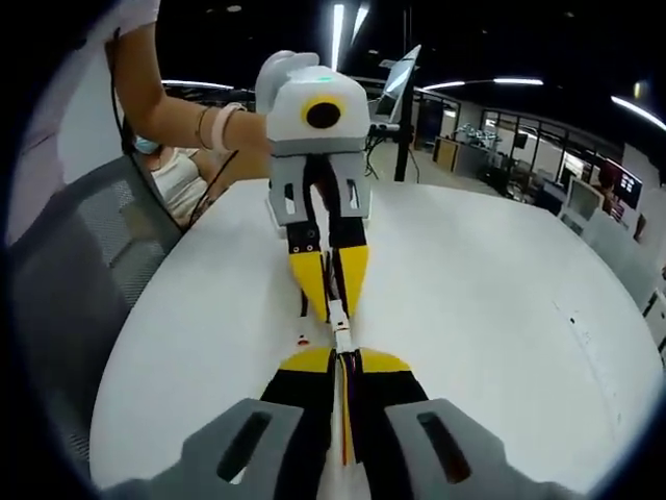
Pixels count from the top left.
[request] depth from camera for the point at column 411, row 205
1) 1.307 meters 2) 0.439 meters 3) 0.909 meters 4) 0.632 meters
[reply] 2) 0.439 meters
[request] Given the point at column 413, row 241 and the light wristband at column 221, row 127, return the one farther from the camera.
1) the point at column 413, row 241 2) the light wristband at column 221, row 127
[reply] 1) the point at column 413, row 241
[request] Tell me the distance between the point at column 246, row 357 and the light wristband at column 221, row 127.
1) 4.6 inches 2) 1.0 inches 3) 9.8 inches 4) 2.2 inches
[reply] 3) 9.8 inches
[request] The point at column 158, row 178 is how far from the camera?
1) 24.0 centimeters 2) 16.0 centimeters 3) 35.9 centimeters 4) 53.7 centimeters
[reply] 4) 53.7 centimeters
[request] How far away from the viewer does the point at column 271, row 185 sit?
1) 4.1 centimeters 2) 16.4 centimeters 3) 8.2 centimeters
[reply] 2) 16.4 centimeters
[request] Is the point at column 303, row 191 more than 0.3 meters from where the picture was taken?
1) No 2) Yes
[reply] 1) No
